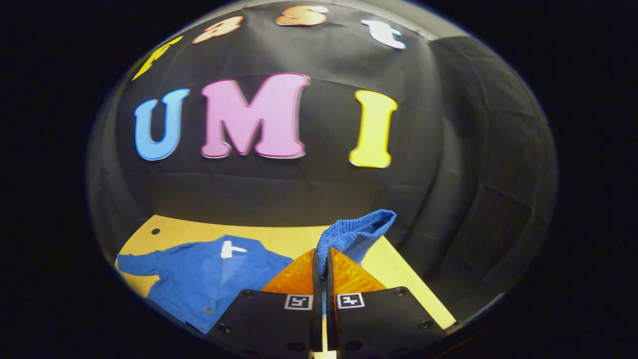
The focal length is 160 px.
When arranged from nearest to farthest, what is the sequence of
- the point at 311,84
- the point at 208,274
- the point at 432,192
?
the point at 208,274, the point at 311,84, the point at 432,192

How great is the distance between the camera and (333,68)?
0.393 metres

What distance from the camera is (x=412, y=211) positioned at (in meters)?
0.716

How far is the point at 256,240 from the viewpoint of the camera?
1.544 feet

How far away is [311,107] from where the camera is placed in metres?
0.430

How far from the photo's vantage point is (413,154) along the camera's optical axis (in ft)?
1.890

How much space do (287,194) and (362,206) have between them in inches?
12.09

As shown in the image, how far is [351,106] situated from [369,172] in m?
0.272

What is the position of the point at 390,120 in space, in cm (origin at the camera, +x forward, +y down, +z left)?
(49.7, -25.9, -25.5)

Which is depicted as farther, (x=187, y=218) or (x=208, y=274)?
(x=187, y=218)

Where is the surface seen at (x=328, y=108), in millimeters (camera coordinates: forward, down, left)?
(442, -262, -27)

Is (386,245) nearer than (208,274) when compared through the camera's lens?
No

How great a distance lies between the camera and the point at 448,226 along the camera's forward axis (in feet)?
1.863

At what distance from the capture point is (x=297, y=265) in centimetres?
10.8

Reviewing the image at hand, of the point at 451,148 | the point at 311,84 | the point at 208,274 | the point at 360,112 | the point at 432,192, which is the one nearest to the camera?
the point at 208,274

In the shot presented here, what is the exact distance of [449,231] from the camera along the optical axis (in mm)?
559

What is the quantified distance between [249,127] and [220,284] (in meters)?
0.502

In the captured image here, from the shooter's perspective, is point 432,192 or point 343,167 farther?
point 432,192

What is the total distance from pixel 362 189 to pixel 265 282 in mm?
482

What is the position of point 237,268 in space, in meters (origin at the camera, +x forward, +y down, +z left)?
(0.342, 0.267, 0.232)

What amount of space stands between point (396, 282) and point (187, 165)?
0.792 m

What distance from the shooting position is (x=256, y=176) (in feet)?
1.621

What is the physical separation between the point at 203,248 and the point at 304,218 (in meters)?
0.411
